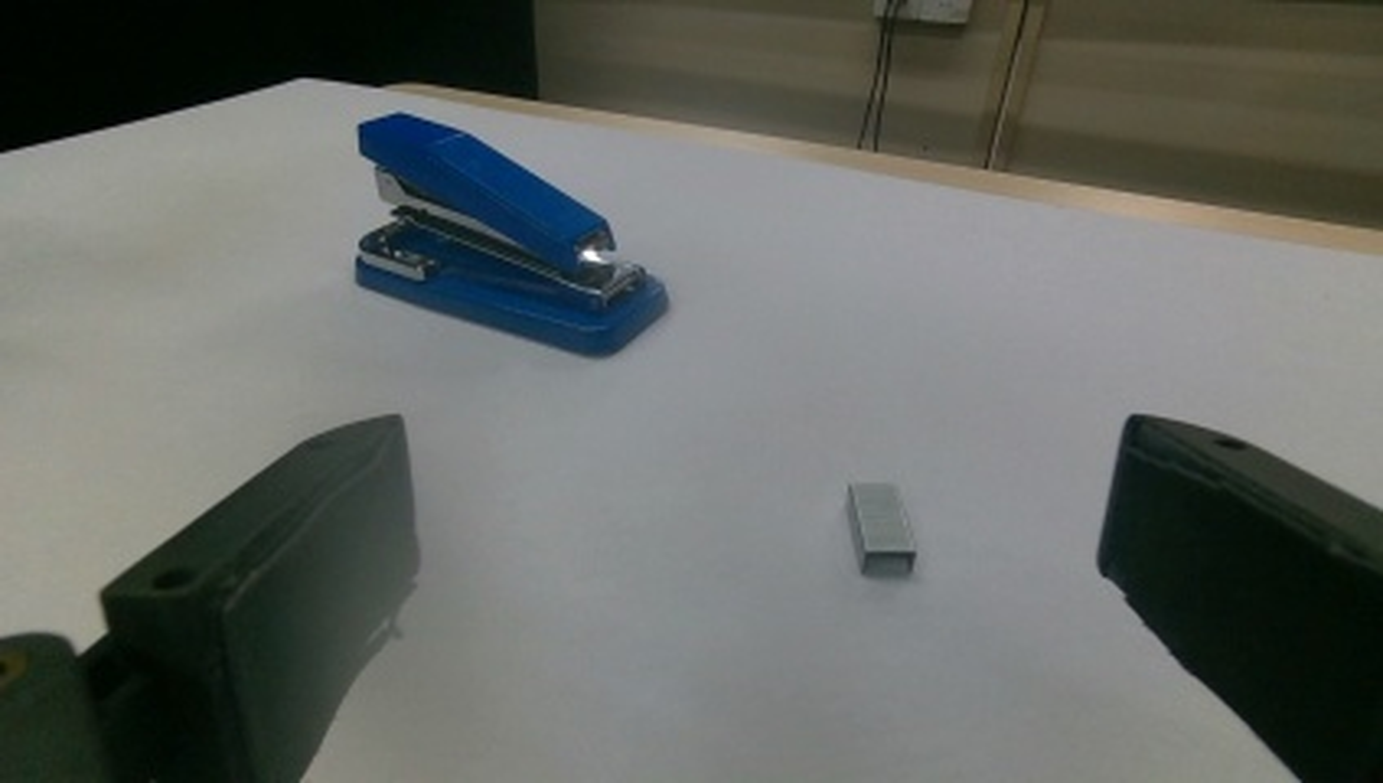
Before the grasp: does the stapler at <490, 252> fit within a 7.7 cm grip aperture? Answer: yes
